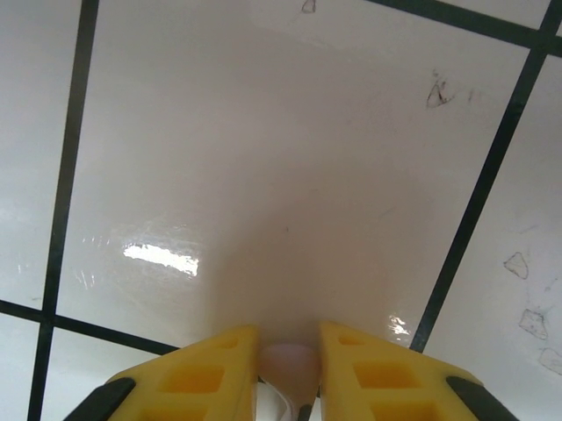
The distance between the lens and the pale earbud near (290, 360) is 92 millimetres.
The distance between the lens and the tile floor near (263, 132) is 83 millimetres.
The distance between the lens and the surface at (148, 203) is 88 millimetres.
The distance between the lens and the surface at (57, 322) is 96 millimetres.
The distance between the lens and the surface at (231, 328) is 86 millimetres.
